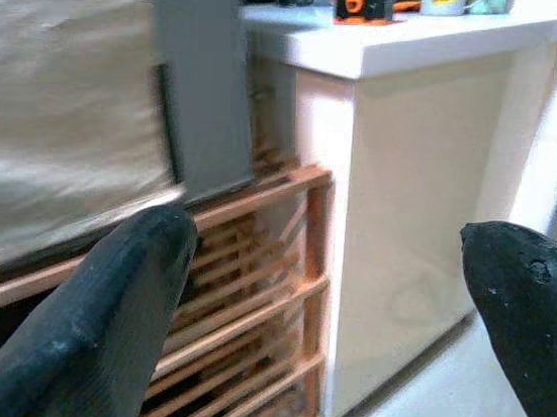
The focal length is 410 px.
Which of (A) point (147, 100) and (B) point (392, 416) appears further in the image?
(B) point (392, 416)

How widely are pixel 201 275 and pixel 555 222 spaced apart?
741 millimetres

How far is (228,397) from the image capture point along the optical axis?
65.0 centimetres

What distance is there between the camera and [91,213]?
36.7 centimetres

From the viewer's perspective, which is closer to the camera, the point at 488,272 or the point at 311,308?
the point at 488,272

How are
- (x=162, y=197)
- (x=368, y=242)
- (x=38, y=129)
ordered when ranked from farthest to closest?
(x=368, y=242) > (x=162, y=197) > (x=38, y=129)

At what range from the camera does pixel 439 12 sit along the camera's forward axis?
705 millimetres

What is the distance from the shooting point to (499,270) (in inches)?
3.23

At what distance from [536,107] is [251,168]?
0.58 metres

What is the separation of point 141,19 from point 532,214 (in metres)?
0.82

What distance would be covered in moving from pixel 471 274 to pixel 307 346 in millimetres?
624

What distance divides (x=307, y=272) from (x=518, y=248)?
530 millimetres

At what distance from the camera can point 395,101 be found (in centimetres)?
48.3

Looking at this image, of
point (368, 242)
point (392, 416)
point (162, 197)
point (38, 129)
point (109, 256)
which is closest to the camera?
point (109, 256)

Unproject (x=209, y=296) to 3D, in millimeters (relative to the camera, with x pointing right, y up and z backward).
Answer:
(-90, -115, -540)

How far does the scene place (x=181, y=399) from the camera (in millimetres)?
607

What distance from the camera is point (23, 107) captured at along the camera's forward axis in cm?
30.4

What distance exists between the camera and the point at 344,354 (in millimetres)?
723

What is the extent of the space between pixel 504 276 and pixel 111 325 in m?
0.07

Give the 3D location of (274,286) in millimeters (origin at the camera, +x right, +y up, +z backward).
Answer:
(-6, -113, -600)

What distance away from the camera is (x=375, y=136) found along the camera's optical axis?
0.49m

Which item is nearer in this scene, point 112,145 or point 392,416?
point 112,145

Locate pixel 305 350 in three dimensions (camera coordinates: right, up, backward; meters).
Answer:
(0.045, -0.237, -0.683)
